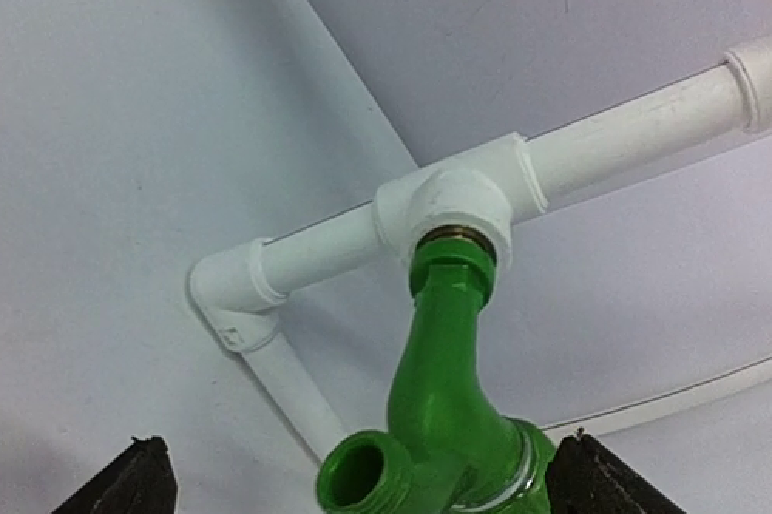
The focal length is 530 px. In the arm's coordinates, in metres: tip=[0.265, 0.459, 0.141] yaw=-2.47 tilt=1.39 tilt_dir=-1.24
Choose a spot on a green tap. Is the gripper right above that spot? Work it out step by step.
Green tap: at (453, 459)
Going straight down, the gripper lands at: (372, 470)
Gap right in the image ≈ 0.022 m
Gap up in the image ≈ 0.005 m
Image right, in the arm's axes = (cos(yaw), sin(yaw)) = (cos(-2.47), sin(-2.47)) = (-0.783, -0.622)
Image up, in the arm's axes = (-sin(yaw), cos(yaw)) = (0.622, -0.783)
Move = gap right × image right + gap up × image up = 0.022 × (-0.783, -0.622) + 0.005 × (0.622, -0.783) = (-0.014, -0.018) m
New position = tip + move = (0.265, 0.459) + (-0.014, -0.018) = (0.251, 0.441) m
Length of the move = √((-0.014)² + (-0.018)²) = 0.023 m
Lined up (within 0.02 m)? 0.023 ≥ 0.02, so no
